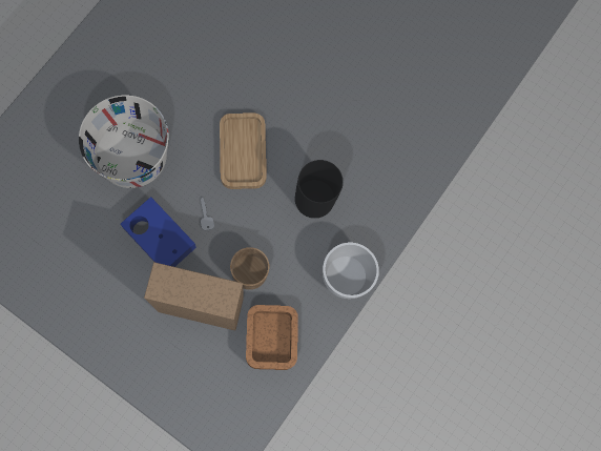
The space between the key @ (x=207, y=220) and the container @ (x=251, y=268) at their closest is 6 centimetres.
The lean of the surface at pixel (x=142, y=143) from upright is 90°.
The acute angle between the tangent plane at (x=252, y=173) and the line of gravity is 90°.
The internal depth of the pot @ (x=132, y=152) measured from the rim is 7 centimetres.
